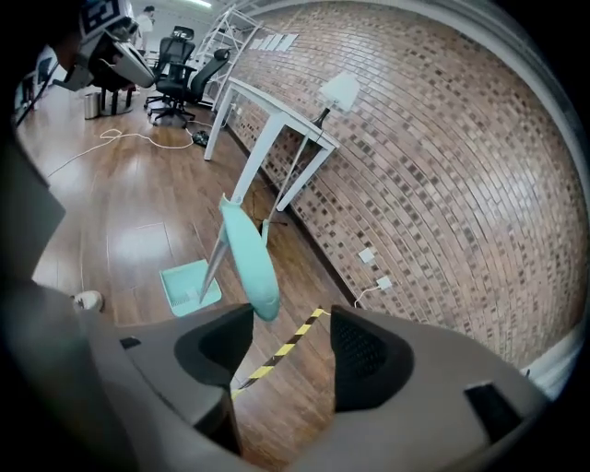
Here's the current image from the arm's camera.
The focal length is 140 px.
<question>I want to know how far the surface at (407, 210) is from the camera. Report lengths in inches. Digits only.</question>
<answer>28</answer>
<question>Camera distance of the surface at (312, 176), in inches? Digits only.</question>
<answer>42</answer>
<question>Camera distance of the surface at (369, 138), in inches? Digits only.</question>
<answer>29</answer>
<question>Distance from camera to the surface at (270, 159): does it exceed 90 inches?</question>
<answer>nope</answer>
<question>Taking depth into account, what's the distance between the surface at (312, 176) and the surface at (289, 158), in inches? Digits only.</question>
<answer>12</answer>
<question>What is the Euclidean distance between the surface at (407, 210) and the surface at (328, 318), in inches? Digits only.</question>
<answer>34</answer>
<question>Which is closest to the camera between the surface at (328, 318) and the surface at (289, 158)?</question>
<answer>surface at (328, 318)</answer>
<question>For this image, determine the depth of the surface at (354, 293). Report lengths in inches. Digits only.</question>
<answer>40</answer>
